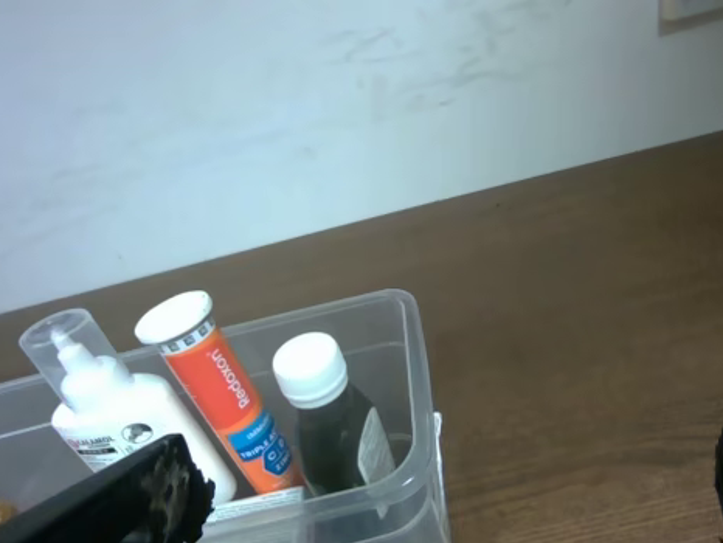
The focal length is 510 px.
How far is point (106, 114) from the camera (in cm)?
53.8
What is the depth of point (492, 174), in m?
0.616
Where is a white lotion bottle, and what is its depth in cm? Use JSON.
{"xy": [120, 410], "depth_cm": 24.6}
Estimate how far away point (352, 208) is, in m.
0.619
